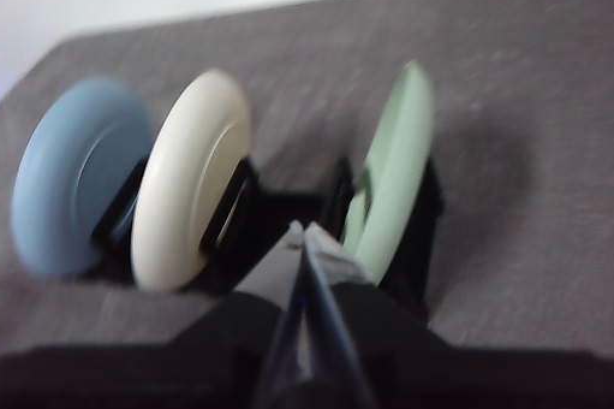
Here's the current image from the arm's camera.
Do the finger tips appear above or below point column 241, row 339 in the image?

above

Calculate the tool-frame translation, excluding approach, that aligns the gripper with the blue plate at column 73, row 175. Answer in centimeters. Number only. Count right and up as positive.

[-19.1, -12.0]

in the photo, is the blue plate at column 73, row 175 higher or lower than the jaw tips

higher

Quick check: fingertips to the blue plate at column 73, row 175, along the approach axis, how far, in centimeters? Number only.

29.3

